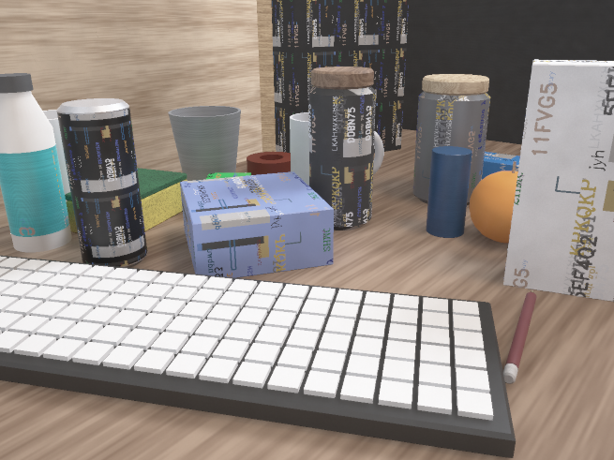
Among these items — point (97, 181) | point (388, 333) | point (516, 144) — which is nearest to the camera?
point (388, 333)

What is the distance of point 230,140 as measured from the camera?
0.63 metres

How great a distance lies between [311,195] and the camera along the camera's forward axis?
46.7cm

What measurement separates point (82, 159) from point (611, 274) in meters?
0.40

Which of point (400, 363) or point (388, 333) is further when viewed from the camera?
point (388, 333)

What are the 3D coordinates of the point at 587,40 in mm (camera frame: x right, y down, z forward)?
(400, -270, 772)

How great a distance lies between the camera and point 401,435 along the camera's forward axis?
10.31 inches

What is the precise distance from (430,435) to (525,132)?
0.22 meters

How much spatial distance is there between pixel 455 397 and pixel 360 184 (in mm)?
268

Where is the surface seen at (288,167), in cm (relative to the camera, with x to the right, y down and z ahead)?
(-2.5, -8.2, 70.6)

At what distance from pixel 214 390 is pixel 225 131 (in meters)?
0.39

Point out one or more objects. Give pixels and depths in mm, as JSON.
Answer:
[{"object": "keyboard", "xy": [229, 347], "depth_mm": 312}, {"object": "can", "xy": [103, 181], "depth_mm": 415}, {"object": "jar", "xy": [343, 141], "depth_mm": 489}]

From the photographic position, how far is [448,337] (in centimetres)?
32.0

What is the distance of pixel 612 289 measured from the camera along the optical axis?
1.274 feet

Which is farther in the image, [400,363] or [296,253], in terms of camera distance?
[296,253]

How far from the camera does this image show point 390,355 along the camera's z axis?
303 millimetres

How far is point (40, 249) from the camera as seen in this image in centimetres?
48.4

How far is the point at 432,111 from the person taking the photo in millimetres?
556
